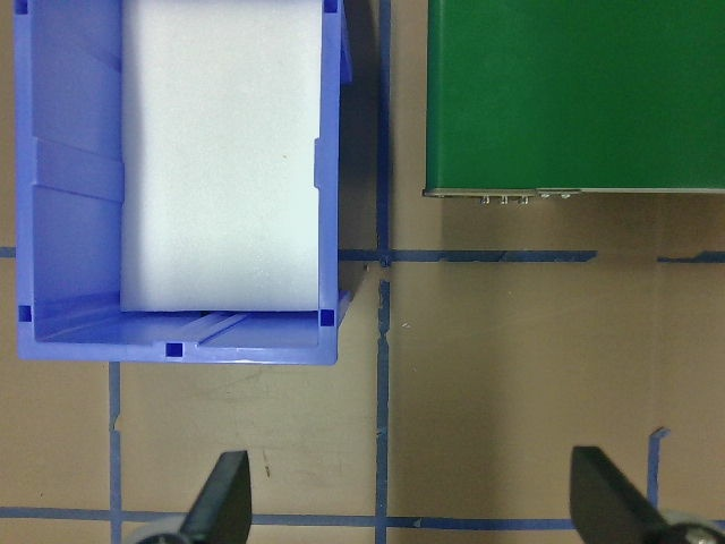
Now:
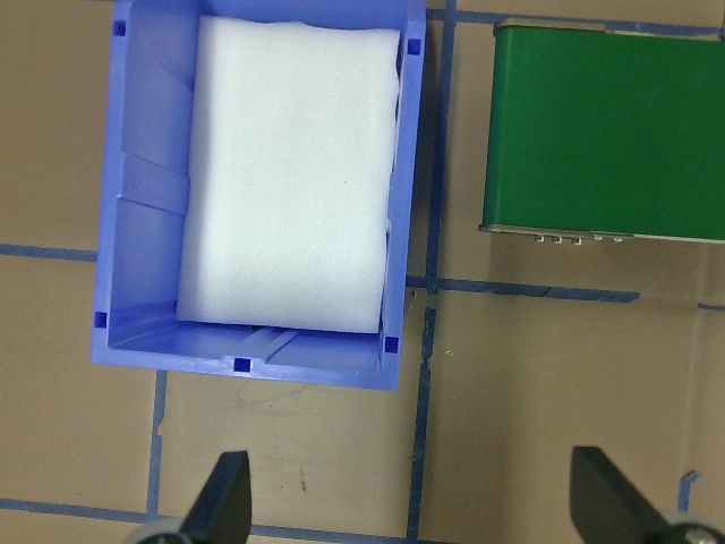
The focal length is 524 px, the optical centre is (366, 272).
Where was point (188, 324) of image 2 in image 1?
[134, 315]
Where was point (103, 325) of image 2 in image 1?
[28, 319]
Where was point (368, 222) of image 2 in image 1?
[311, 196]
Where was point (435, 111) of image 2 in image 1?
[375, 77]
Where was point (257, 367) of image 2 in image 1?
[190, 351]
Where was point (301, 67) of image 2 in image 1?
[230, 39]
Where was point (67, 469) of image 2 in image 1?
[27, 471]
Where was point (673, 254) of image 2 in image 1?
[628, 209]
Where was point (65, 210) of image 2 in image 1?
[2, 206]
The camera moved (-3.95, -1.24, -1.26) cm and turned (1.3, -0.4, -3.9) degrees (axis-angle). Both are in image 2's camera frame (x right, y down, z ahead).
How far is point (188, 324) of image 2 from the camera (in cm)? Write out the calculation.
In image 1: (134, 315)
Lens distortion: small
Corrected for the turn = (134, 315) rotated by (-1.3, 0.4, 3.9) degrees = (135, 311)
Disparity in x = 135 − 188 = -53 px
Pixels from centre = 135 − 366 = -231 px
Depth = (focal length × move right − pixels from centre × move ahead) / disparity = (524 × (-3.95) − (-231) × (-1.26)) / (-53) = (-2069.8 − 291.06) / (-53) = -2360.86 / (-53) = 44.5 cm
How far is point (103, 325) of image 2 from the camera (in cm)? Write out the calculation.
In image 1: (28, 319)
Lens distortion: small
Corrected for the turn = (28, 319) rotated by (-1.3, 0.4, 3.9) degrees = (30, 308)
Disparity in x = 30 − 103 = -73 px
Pixels from centre = 30 − 366 = -336 px
Depth = (focal length × move right − pixels from centre × move ahead) / disparity = (524 × (-3.95) − (-336) × (-1.26)) / (-73) = (-2069.8 − 423.36) / (-73) = -2493.16 / (-73) = 34.2 cm
